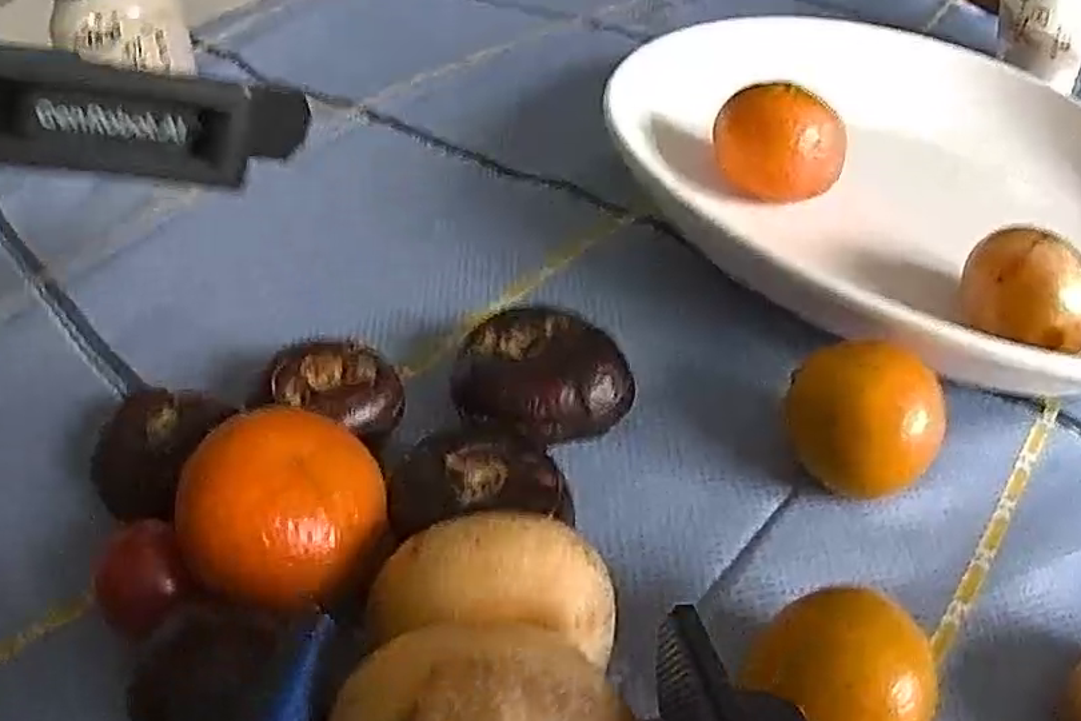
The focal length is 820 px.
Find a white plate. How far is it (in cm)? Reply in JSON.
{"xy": [965, 150], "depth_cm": 31.6}
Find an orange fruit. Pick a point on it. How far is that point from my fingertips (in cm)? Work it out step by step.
Where the fingertips would meet: at (507, 646), depth ≈ 12.9 cm
Orange fruit: at (283, 494), depth ≈ 15.6 cm
Forward = object depth - fingertip depth = 15.6 - 12.9 = 2.7 cm
Right of the fingertips ≈ -4.3 cm
Down from the fingertips ≈ -2.2 cm
Total distance = sqrt(forward^2 + right^2 + down^2) = sqrt(2.7^2 + (-4.3)^2 + (-2.2)^2) = 5.5 cm
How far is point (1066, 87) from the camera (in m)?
0.380
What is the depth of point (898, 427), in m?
0.170
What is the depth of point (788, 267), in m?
0.198
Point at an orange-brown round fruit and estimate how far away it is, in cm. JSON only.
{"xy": [773, 138], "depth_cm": 25.2}
